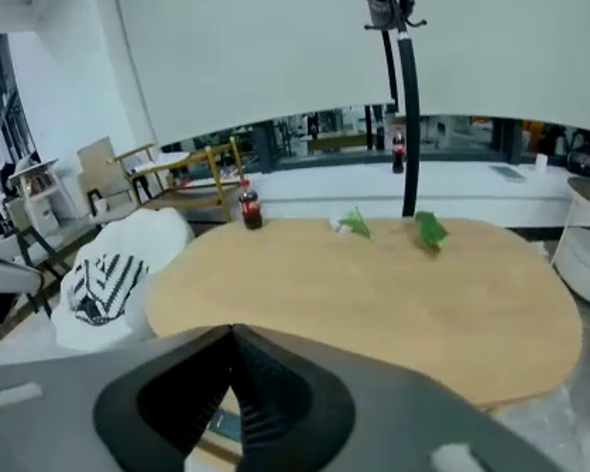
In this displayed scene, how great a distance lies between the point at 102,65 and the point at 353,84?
175.7cm

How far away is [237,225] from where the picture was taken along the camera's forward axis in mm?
729

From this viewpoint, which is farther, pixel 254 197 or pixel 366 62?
pixel 366 62

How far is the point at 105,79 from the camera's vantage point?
0.928 m

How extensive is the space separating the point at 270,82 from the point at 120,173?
4.260 ft

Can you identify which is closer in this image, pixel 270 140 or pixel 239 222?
pixel 239 222

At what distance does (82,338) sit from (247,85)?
154.9cm

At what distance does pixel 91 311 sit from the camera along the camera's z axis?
611 mm

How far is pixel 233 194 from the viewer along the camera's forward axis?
1074 mm

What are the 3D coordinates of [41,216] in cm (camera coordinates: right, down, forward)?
(-261.4, -14.5, 124.6)

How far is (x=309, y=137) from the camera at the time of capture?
217.8 cm

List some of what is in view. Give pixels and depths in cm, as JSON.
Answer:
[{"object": "coat stand", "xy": [410, 101], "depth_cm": 63.5}]

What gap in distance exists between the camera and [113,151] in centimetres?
128.4

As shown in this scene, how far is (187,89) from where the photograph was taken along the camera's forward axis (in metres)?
1.133

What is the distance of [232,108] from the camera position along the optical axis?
3.888ft

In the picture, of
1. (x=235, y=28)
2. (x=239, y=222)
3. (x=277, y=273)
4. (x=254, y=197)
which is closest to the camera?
(x=277, y=273)

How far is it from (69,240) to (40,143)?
172.5 cm

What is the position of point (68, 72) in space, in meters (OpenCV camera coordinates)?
(-1.891, -1.465, 0.870)
